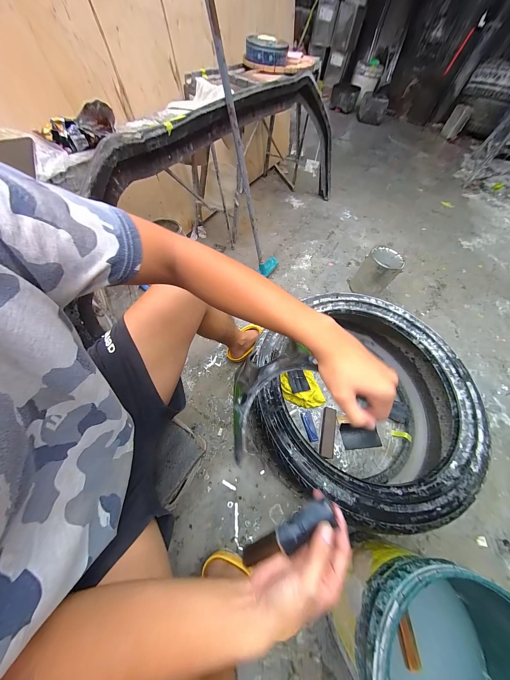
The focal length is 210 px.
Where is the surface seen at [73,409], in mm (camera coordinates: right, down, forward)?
(-204, 78, 241)

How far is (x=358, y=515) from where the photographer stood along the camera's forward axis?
1.493 feet

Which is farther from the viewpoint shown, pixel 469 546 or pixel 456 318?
pixel 456 318

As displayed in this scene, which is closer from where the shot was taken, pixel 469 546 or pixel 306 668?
pixel 306 668

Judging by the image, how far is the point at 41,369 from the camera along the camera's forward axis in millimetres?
195

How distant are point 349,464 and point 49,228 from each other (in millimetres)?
887

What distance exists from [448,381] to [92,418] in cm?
87.4

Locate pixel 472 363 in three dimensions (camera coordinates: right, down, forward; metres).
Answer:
(0.988, 0.104, 0.970)

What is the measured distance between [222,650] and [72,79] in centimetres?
122.0

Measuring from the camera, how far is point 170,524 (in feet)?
1.330

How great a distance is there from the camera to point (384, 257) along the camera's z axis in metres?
0.982

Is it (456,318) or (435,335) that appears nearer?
(435,335)

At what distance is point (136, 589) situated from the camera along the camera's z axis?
9.71 inches

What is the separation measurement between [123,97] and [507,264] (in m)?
2.200

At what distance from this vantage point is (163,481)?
1.551 feet

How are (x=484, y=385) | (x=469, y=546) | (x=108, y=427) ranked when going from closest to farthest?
(x=108, y=427), (x=469, y=546), (x=484, y=385)

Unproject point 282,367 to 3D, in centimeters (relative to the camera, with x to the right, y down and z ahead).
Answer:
(4.2, 4.3, 33.3)

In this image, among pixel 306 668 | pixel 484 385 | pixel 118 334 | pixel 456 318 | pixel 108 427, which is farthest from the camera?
pixel 456 318

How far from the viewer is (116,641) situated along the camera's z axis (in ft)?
0.689

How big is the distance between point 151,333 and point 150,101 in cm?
93.4

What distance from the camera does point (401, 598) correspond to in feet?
1.152

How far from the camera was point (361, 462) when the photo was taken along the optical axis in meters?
0.726

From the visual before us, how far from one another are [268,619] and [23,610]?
0.223 meters
